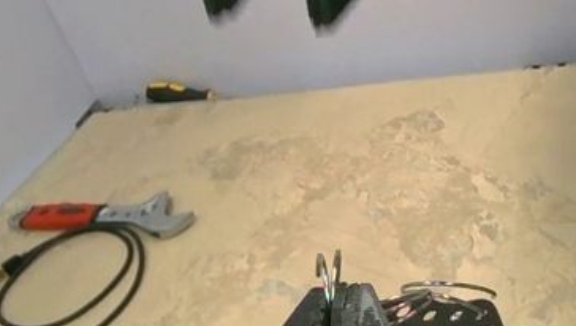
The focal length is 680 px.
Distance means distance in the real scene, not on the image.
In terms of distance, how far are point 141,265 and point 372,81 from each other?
15.62 inches

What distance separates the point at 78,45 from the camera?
3.458 ft

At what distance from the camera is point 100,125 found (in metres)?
1.00

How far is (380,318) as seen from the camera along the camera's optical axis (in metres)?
0.12

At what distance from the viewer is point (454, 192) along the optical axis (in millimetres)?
621

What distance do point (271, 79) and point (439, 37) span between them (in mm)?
252

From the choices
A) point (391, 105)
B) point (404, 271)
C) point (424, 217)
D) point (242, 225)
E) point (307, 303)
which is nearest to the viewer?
point (307, 303)

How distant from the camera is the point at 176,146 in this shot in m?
0.87

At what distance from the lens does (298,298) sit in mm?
574

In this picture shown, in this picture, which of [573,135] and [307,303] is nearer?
[307,303]

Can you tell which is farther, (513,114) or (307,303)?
(513,114)

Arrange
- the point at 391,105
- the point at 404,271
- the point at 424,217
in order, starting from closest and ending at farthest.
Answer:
1. the point at 404,271
2. the point at 424,217
3. the point at 391,105

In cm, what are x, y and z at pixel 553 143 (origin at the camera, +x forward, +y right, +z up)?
(63.4, 25.7, 1.9)

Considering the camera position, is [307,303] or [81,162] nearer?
[307,303]

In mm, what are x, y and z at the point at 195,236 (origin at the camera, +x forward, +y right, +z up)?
(698, -90, -74)

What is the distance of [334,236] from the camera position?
0.63 meters

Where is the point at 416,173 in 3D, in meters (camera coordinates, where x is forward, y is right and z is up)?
(0.662, 0.128, -0.010)

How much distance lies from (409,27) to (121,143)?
404 millimetres

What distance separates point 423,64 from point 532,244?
0.38 meters

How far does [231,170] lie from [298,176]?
0.09 m

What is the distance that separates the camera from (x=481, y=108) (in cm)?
72.4

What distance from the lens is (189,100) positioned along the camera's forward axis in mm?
1009

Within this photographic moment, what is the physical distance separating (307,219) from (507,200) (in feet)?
0.63
